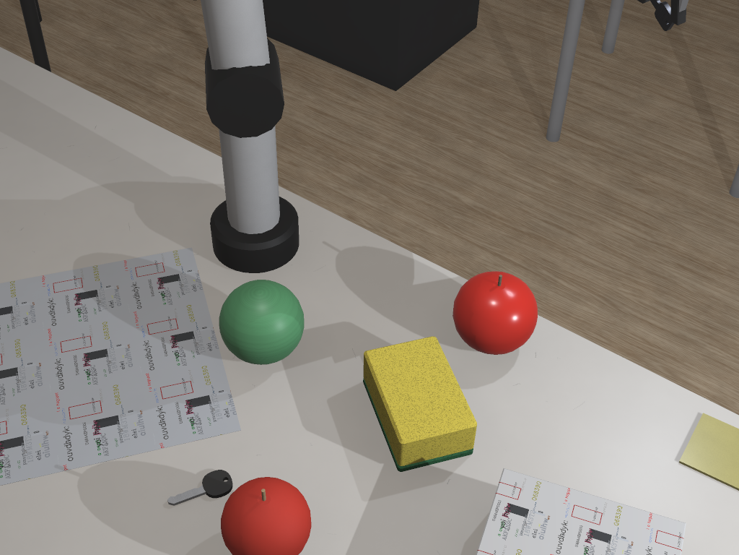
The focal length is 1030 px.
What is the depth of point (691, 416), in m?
0.79
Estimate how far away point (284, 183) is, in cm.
200.8
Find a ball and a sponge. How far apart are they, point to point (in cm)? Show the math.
Ball: pixel (261, 321), depth ≈ 77.3 cm
Sponge: pixel (418, 403), depth ≈ 74.7 cm
Offset in the image plane ≈ 13.1 cm
Depth offset = 77.3 - 74.7 = 2.6 cm
Total distance = √(offset in the image plane² + depth offset²) = √(13.1² + 2.6²) = 13.4 cm
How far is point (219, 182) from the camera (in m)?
0.98
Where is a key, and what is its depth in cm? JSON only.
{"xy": [208, 488], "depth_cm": 73.1}
